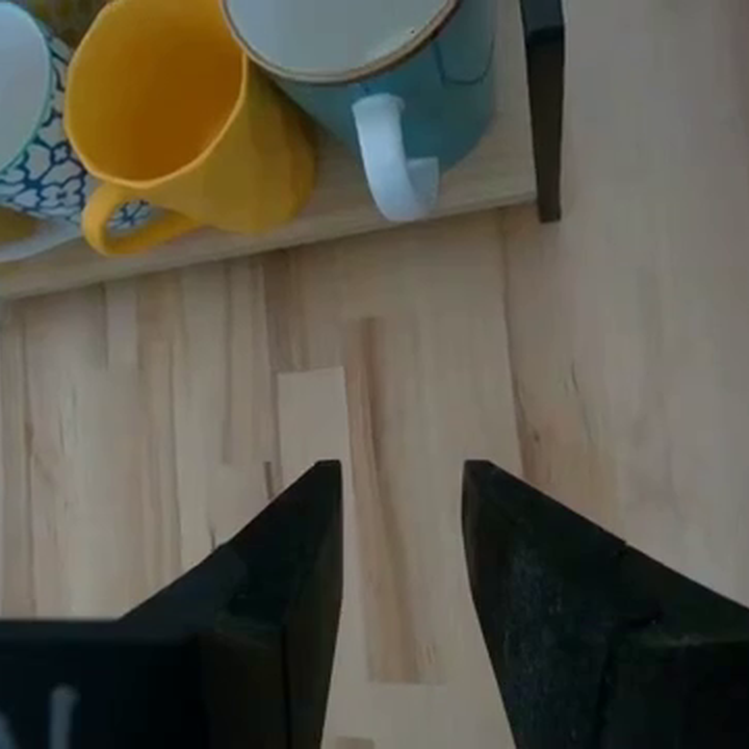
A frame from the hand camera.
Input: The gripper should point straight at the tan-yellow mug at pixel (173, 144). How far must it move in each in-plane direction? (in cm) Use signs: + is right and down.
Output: (-9.9, -5.3)
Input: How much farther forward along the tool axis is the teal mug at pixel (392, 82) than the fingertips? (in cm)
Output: 15.3
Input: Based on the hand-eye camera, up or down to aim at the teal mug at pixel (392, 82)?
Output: up
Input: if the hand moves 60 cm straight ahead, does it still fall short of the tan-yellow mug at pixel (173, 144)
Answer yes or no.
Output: no
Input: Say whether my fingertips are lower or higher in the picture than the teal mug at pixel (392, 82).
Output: lower
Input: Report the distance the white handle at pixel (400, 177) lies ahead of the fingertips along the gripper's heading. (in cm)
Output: 15.5
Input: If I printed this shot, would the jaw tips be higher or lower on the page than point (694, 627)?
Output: higher
